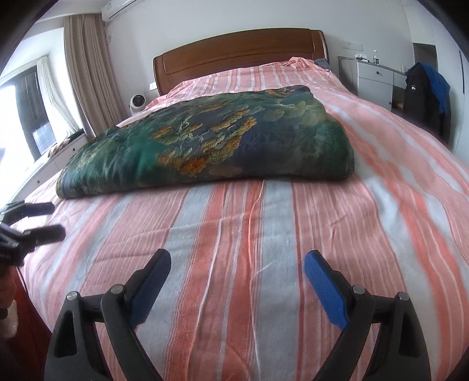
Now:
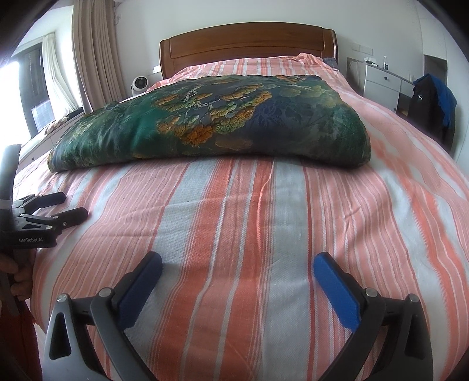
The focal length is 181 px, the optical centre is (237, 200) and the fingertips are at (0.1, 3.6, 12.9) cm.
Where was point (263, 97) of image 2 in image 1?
[248, 125]
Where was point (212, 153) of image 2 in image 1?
[208, 180]
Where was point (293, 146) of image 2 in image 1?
[280, 167]
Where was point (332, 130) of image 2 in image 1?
[314, 149]
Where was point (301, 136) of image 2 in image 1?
[286, 158]
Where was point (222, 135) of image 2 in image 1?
[214, 165]
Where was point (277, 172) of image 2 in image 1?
[267, 190]
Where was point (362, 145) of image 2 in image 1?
[345, 159]
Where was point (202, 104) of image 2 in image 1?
[194, 136]
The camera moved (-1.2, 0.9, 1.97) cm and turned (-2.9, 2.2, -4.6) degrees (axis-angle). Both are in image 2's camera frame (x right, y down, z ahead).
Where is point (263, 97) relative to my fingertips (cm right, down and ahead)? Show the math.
Same point in image 1: (248, 125)
Lens distortion: too large to triangulate
Depth by eye ≈ 14.7 cm
Right of the camera ≈ 2.5 cm
Down from the camera ≈ -9.6 cm
From the fingertips = (right, down, depth) - fingertips = (2.5, -9.6, 14.7) - (0.1, 3.6, 12.9) = (2.4, -13.2, 1.8) cm
Between the fingers? no
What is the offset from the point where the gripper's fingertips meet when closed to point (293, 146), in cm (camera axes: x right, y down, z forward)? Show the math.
Same point in image 1: (280, 167)
Lens distortion: too large to triangulate
Depth by eye ≈ 14.8 cm
Right of the camera ≈ 4.9 cm
Down from the camera ≈ -4.8 cm
From the fingertips = (right, down, depth) - fingertips = (4.9, -4.8, 14.8) - (0.1, 3.6, 12.9) = (4.8, -8.4, 1.9) cm
Between the fingers? no
